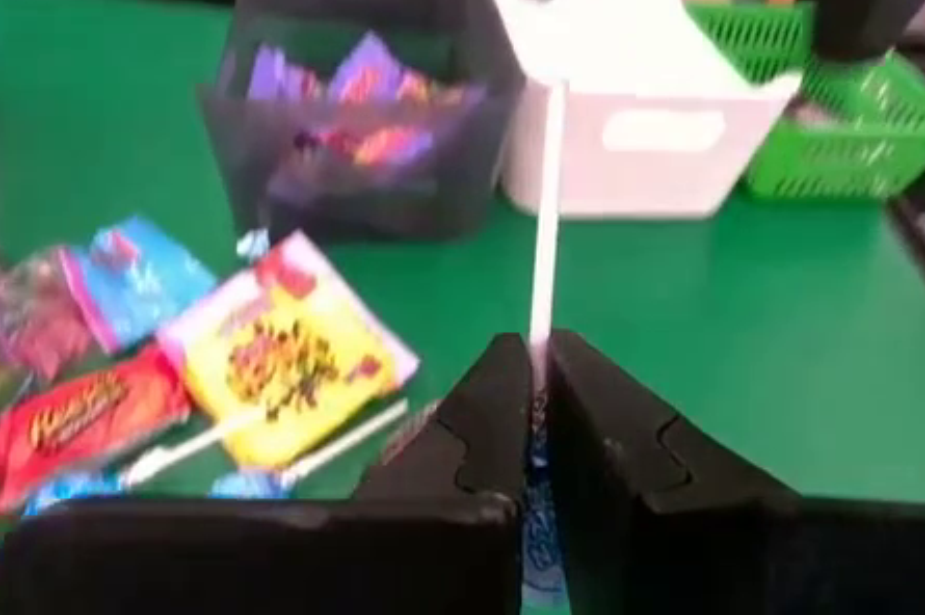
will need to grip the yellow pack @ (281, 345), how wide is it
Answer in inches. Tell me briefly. 2.8 inches wide.
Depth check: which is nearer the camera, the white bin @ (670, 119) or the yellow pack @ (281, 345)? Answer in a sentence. The yellow pack is closest.
